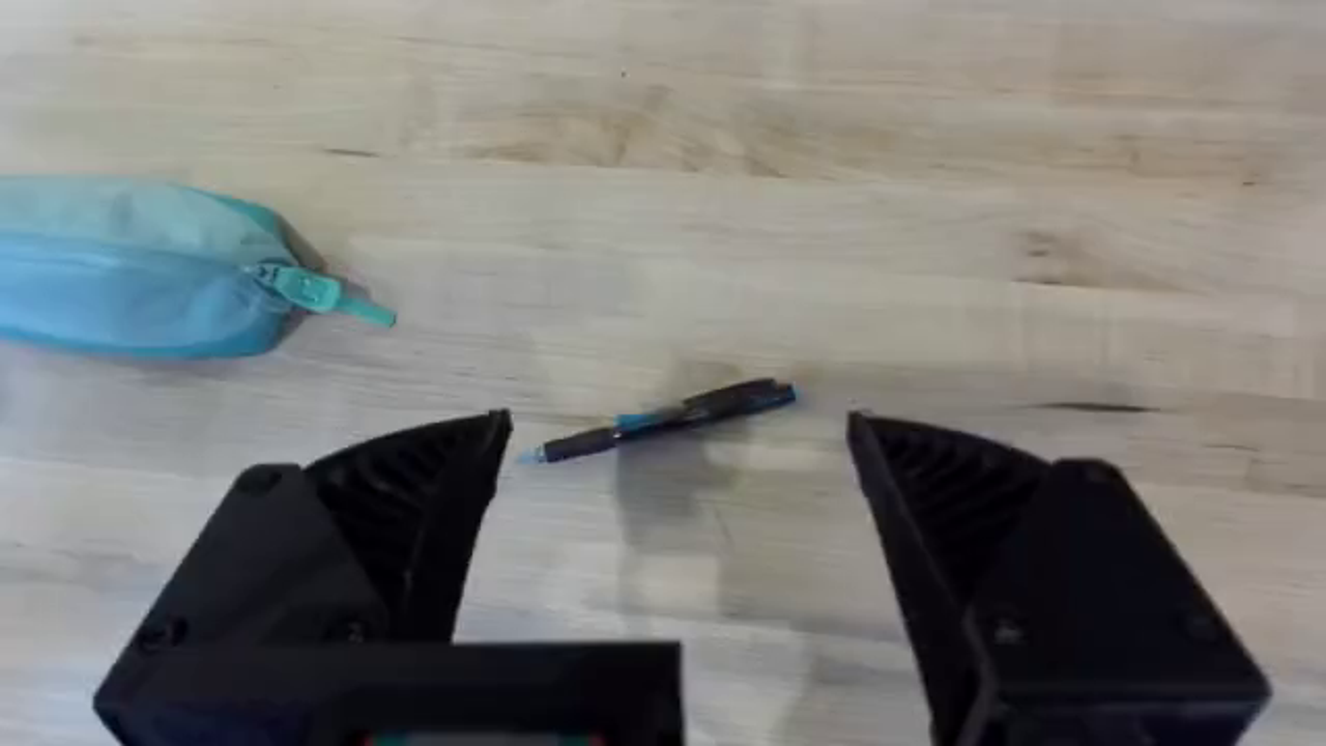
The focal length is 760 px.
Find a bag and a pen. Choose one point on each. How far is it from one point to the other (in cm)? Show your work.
Bag: pixel (150, 266), depth ~ 34.6 cm
Pen: pixel (761, 394), depth ~ 37.1 cm
Difference in the image plane ~ 28.9 cm
Depth difference = 37.1 - 34.6 = 2.5 cm
Distance = sqrt(difference in the image plane**2 + depth difference**2) = sqrt(28.9**2 + 2.5**2) = 29.0 cm
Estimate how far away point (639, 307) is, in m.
0.39
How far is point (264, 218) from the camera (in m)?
0.39
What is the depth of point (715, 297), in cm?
38.8
